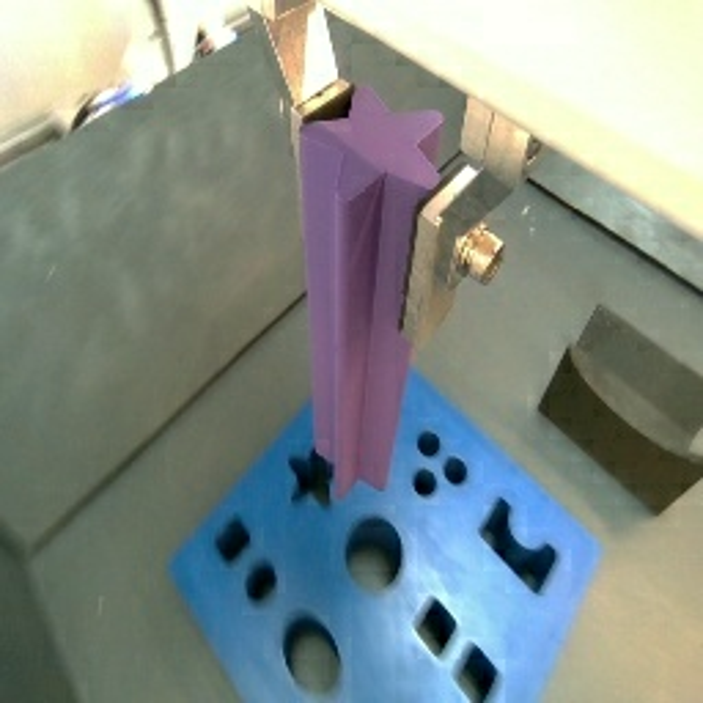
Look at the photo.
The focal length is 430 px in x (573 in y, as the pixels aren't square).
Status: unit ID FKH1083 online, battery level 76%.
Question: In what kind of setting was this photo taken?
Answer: The photo was taken inside a grey, bin-like enclosure with a flat floor and upright walls.

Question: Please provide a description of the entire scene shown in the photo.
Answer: A metal gripper holds a long purple prism with a star-shaped cross-section above a blue board. The board contains holes of various shapes, including round, square and star-shaped openings. A dark block with a curved recess lies to the right, and grey walls enclose the area.

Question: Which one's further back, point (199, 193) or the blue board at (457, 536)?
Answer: point (199, 193)

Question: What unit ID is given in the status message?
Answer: The unit ID given in the status message is FKH1083.

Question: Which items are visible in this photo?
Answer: Gripper, purple star-shaped prism, blue board with holes, dark curved block

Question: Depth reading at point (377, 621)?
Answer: 29.6 cm

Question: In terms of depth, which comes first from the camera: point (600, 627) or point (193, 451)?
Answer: point (600, 627)

